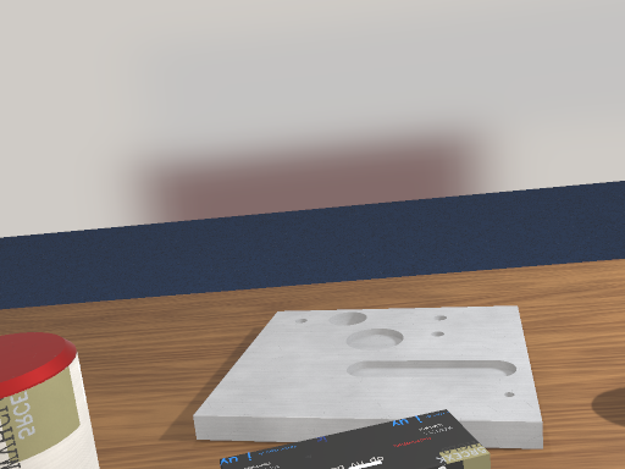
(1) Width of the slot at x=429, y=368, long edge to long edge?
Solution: 2.7 cm.
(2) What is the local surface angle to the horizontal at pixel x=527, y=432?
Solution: 90 deg.
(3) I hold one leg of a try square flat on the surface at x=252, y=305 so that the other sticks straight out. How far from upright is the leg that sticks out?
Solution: 0 deg.
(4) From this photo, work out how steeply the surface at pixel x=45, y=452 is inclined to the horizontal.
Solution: 90 deg.
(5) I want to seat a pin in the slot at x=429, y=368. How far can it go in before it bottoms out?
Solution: 0.6 cm.
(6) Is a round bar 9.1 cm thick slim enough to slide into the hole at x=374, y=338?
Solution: No.
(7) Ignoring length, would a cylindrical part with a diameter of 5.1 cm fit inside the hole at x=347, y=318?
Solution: No.
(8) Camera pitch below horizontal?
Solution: 12 deg.
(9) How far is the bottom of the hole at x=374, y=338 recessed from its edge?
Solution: 0.6 cm.
